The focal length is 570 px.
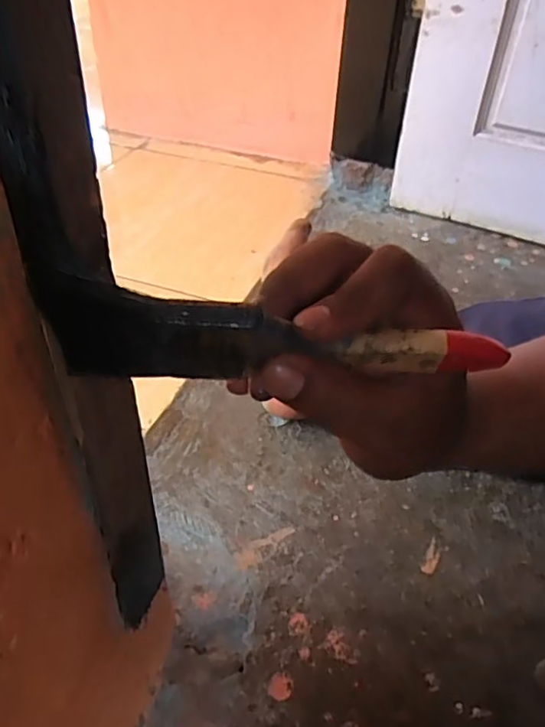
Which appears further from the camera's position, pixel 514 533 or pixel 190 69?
pixel 190 69

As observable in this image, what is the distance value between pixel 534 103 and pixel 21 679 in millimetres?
779

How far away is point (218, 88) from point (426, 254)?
54.0cm

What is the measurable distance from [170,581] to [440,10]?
2.311ft

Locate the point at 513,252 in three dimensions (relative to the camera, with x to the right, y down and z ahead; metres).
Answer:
(0.332, -0.152, 0.792)

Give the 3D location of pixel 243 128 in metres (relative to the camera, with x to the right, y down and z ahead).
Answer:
(-0.056, -0.456, 1.113)

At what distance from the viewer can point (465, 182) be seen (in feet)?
2.626

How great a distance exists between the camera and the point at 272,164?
1031mm

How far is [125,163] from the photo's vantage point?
1.033 meters

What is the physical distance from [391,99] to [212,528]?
0.717 metres

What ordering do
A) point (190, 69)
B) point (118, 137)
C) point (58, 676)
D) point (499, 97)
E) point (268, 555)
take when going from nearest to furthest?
point (58, 676) → point (268, 555) → point (499, 97) → point (190, 69) → point (118, 137)

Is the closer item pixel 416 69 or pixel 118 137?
pixel 416 69

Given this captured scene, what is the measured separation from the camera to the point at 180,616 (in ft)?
1.350

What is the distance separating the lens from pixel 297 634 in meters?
0.406

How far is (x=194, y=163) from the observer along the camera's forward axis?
41.06 inches

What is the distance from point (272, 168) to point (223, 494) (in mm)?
699

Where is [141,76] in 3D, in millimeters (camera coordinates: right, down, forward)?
(-235, -514, 1029)

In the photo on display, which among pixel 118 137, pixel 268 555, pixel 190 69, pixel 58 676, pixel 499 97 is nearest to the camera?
pixel 58 676

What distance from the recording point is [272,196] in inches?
37.04

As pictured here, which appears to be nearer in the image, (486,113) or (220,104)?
(486,113)

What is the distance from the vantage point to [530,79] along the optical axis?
2.272ft

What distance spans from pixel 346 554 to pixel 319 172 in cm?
73.0

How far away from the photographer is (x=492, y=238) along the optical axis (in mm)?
821
